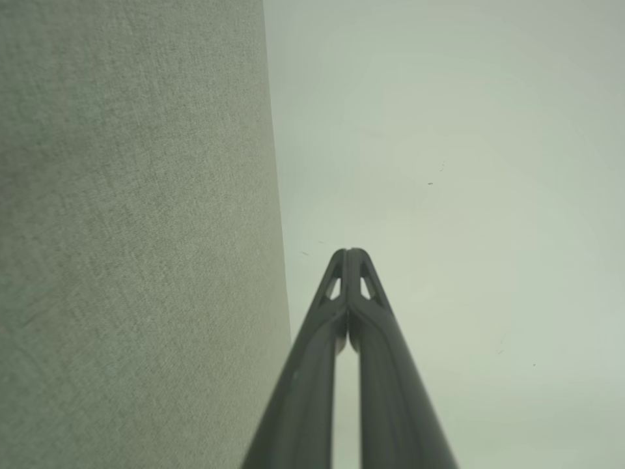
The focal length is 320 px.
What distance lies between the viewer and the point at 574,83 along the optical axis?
1.352ft

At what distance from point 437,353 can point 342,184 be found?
1.634ft

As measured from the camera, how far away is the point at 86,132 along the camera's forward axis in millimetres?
120

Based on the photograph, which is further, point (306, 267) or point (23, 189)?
point (306, 267)

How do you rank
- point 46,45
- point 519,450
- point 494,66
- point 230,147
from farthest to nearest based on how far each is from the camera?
point 519,450 > point 494,66 > point 230,147 > point 46,45

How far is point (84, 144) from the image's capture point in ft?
0.395

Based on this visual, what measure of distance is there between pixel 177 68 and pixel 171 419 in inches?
7.89

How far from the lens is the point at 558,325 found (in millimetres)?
646

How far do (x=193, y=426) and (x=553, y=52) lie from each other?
598mm

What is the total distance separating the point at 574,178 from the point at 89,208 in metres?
0.642

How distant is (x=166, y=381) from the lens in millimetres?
191

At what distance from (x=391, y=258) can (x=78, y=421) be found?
1.891 ft

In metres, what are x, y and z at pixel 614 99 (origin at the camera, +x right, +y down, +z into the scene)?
(0.447, -0.200, 0.409)

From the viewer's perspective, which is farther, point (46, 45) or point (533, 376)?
point (533, 376)

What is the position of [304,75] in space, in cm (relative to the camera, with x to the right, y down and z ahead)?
(-1.3, -25.0, 49.3)

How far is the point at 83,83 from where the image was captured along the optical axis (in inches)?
4.57

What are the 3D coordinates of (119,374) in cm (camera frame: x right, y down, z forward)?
(-8.9, 6.5, 15.4)

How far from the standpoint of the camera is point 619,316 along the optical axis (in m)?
0.600

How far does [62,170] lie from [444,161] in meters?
0.522

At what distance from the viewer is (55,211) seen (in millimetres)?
114

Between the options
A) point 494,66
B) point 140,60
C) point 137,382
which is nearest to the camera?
point 140,60

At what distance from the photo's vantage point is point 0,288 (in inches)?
4.01

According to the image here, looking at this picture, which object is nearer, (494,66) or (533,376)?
(494,66)
